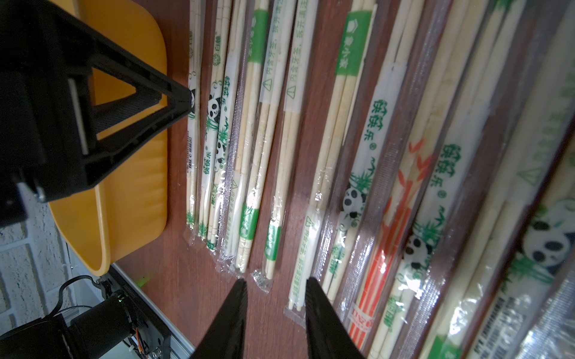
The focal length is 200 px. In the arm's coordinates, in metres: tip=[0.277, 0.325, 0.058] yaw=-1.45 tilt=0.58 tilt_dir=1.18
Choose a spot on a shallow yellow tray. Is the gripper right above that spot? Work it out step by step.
Shallow yellow tray: pixel (122, 221)
Going straight down, the gripper lands at: (315, 249)
Gap right in the picture ≈ -0.158 m
Gap up in the picture ≈ 0.000 m
Picture right, in the arm's axes = (cos(yaw), sin(yaw)) = (cos(-1.45), sin(-1.45)) = (0.121, -0.993)
Picture up, in the arm's axes = (-sin(yaw), cos(yaw)) = (0.993, 0.121)
Move = gap right · picture right + gap up · picture up = -0.158 · (0.121, -0.993) + 0.000 · (0.993, 0.121) = (-0.019, 0.157) m
Target = tip + move = (0.277, 0.325) + (-0.019, 0.157) = (0.258, 0.482) m
Length of the move = √((-0.019)² + 0.157²) = 0.158 m
Lined up (within 0.02 m)? 0.158 ≥ 0.02, so no
